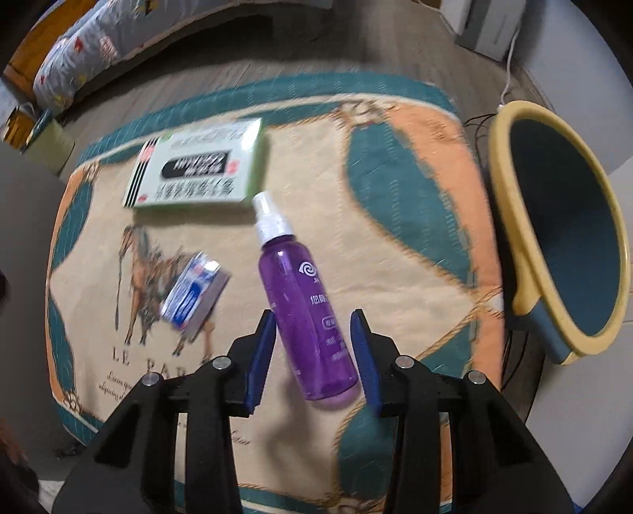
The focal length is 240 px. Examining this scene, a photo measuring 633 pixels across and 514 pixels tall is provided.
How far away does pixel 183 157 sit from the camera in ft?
0.532

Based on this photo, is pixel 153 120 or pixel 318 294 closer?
pixel 318 294

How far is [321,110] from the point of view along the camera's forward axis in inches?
6.62

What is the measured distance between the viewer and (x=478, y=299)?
0.127m

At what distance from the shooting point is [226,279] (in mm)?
158

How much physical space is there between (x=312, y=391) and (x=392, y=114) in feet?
0.639

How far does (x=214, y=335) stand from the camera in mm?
151

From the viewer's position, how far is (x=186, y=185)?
15.7 centimetres

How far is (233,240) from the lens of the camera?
16.5 cm

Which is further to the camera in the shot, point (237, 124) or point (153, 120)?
point (153, 120)

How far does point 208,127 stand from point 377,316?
0.625ft

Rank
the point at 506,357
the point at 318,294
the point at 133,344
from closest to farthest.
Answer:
the point at 318,294 → the point at 133,344 → the point at 506,357

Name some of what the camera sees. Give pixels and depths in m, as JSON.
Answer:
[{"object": "purple spray bottle", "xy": [309, 316], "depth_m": 0.106}, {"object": "quilted cloth", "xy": [395, 253], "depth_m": 0.143}, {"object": "pale green medicine box", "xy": [197, 169], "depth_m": 0.158}]

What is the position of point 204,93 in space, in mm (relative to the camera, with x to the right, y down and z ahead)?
(-319, -485, 537)

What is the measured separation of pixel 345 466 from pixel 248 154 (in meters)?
0.221

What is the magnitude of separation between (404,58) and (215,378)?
842mm

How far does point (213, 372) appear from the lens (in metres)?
0.066

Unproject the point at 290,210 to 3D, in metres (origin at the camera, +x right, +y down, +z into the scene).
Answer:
(-0.015, -0.032, 0.162)
